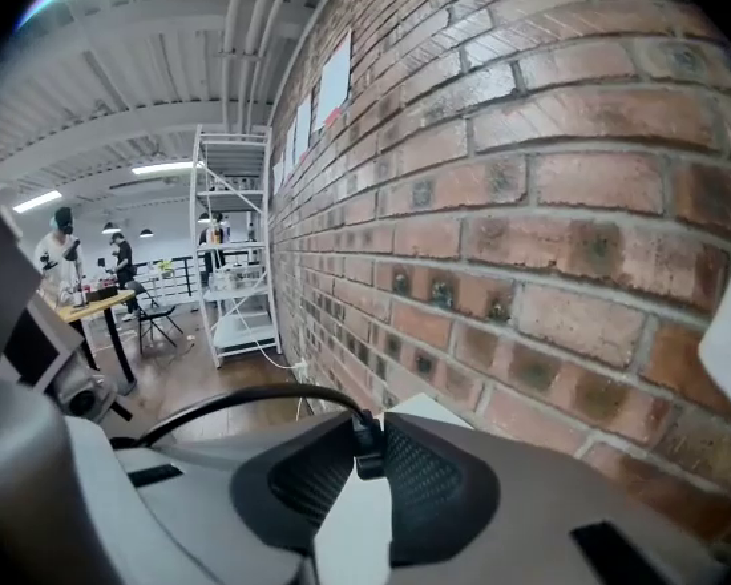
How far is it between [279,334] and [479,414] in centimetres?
174.2

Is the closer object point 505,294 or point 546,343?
point 546,343

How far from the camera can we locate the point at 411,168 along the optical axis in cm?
26.1

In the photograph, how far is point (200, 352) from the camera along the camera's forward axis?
1613 mm

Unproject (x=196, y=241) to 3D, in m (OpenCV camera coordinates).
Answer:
(-1.251, -0.399, 1.228)

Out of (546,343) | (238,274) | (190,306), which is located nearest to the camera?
(546,343)

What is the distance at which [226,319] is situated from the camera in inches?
78.21

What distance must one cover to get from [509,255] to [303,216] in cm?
70.7

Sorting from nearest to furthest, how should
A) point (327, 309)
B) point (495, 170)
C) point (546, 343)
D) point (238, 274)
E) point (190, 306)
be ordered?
point (546, 343) < point (495, 170) < point (327, 309) < point (238, 274) < point (190, 306)

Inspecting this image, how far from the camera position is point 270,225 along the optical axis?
159.3 centimetres

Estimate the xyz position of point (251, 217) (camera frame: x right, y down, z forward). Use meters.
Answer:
(-1.197, -0.807, 1.925)

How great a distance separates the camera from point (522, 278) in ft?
0.518

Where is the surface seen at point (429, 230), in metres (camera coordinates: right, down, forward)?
(0.083, -0.081, 0.248)

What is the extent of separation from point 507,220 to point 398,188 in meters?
0.176

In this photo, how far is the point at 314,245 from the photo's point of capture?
63.3cm

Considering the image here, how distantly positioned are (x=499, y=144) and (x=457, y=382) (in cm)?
27.5

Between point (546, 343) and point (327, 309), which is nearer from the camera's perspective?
point (546, 343)

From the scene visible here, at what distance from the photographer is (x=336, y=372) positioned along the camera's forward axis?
0.580m

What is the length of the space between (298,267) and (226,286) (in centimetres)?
112.9

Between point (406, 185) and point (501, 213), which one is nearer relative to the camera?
point (501, 213)

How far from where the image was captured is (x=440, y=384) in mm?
249

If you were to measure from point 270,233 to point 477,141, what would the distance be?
67.06 inches

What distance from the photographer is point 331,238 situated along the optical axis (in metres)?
0.509
